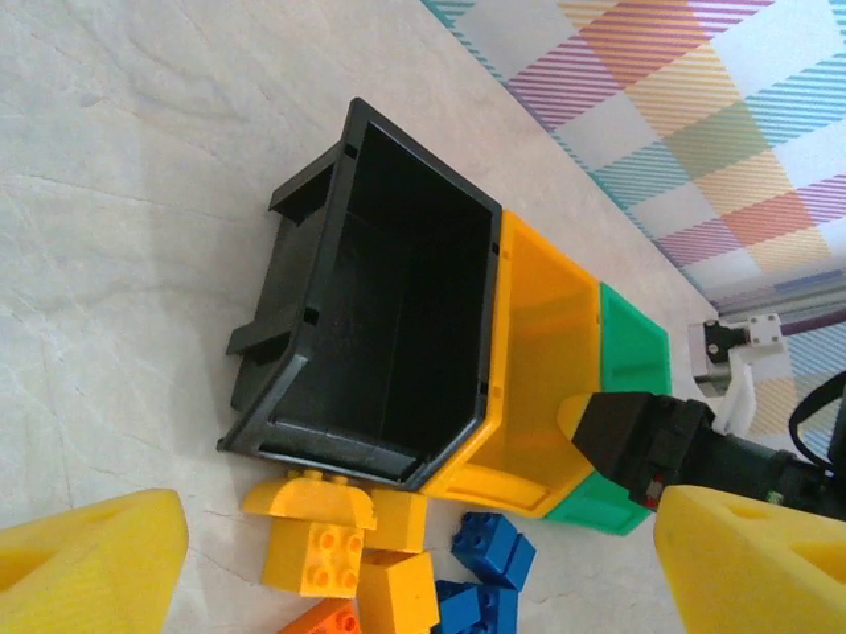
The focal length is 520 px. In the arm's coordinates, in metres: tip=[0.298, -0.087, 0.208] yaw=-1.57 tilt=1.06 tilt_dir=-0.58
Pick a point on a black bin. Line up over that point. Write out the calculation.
Black bin: at (365, 346)
Spot straight below the gripper: (110, 517)
Offset right in the picture ≈ 0.128 m
Offset up in the picture ≈ 0.102 m
Picture right, in the arm's axes = (cos(yaw), sin(yaw)) = (cos(-1.57), sin(-1.57)) = (0.001, -1.000)
Picture up, in the arm's axes = (-sin(yaw), cos(yaw)) = (1.000, 0.001)
Move = offset right · picture right + offset up · picture up = 0.128 · (0.001, -1.000) + 0.102 · (1.000, 0.001) = (0.102, -0.128) m
New position = tip + move = (0.298, -0.087) + (0.102, -0.128) = (0.400, -0.215) m
Distance to move = √(0.102² + (-0.128)²) = 0.164 m
Lined up already (within 0.02 m)? 0.164 ≥ 0.02, so no
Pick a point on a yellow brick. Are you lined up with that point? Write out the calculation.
Yellow brick: at (401, 509)
Spot straight below the gripper: (110, 517)
Offset right in the picture ≈ 0.140 m
Offset up in the picture ≈ 0.003 m
Picture right, in the arm's axes = (cos(yaw), sin(yaw)) = (cos(-1.57), sin(-1.57)) = (0.001, -1.000)
Picture up, in the arm's axes = (-sin(yaw), cos(yaw)) = (1.000, 0.001)
Move = offset right · picture right + offset up · picture up = 0.140 · (0.001, -1.000) + 0.003 · (1.000, 0.001) = (0.003, -0.140) m
New position = tip + move = (0.298, -0.087) + (0.003, -0.140) = (0.301, -0.227) m
Distance to move = √(0.003² + (-0.140)²) = 0.140 m
Lined up (within 0.02 m)? 0.140 ≥ 0.02, so no
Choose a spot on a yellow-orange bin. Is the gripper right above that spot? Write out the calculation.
Yellow-orange bin: at (557, 326)
Spot straight below the gripper: (110, 517)
Offset right in the picture ≈ 0.276 m
Offset up in the picture ≈ 0.138 m
Picture right, in the arm's axes = (cos(yaw), sin(yaw)) = (cos(-1.57), sin(-1.57)) = (0.001, -1.000)
Picture up, in the arm's axes = (-sin(yaw), cos(yaw)) = (1.000, 0.001)
Move = offset right · picture right + offset up · picture up = 0.276 · (0.001, -1.000) + 0.138 · (1.000, 0.001) = (0.138, -0.276) m
New position = tip + move = (0.298, -0.087) + (0.138, -0.276) = (0.436, -0.363) m
Distance to move = √(0.138² + (-0.276)²) = 0.309 m
Lined up (within 0.02 m)? 0.309 ≥ 0.02, so no
